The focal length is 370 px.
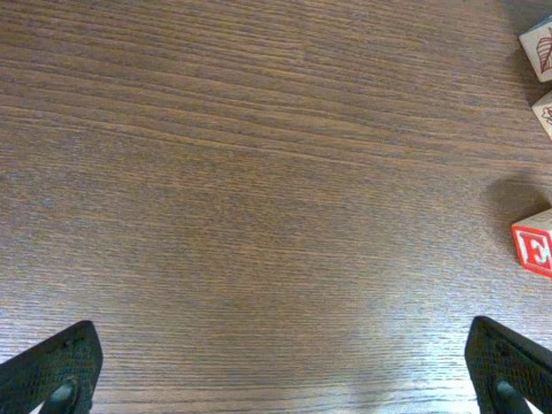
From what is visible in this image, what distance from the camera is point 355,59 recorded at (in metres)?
0.205

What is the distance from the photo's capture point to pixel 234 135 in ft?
0.661

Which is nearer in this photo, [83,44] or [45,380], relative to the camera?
[45,380]

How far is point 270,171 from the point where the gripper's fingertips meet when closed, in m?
0.123

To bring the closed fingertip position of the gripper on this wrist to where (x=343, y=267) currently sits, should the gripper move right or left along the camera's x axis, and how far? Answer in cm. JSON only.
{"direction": "right", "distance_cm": 3.7}

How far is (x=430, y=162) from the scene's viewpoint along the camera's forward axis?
0.705ft

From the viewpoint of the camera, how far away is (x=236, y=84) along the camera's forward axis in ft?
0.654

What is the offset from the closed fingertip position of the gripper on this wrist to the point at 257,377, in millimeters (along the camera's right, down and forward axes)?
(-13, 65, 121)

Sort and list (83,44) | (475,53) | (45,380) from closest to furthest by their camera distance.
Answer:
(45,380) → (83,44) → (475,53)

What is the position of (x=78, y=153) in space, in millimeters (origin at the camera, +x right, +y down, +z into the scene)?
(-101, -28, 194)

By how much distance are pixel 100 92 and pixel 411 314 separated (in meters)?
0.213

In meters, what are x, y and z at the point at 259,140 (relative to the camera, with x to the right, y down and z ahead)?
(-0.009, -0.036, 0.203)

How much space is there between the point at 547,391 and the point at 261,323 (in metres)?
0.162

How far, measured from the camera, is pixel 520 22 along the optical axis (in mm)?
213

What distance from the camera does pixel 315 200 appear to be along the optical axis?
21.0cm

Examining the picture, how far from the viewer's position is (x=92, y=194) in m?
0.197

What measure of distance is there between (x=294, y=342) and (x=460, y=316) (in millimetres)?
104

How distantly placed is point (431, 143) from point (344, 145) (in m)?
0.052

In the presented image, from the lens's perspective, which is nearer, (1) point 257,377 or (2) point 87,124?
(2) point 87,124

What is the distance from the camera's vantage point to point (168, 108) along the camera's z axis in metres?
0.197

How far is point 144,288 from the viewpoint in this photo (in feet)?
0.670

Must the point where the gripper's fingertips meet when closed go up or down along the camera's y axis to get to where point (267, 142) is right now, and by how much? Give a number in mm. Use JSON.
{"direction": "up", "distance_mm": 69}

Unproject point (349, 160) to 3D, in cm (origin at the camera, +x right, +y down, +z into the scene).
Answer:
(4.1, -2.6, 21.0)

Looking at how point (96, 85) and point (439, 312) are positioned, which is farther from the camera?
point (439, 312)

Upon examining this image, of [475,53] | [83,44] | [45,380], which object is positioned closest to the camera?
[45,380]

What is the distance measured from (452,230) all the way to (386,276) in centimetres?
4.9

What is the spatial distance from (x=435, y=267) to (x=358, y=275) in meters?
0.048
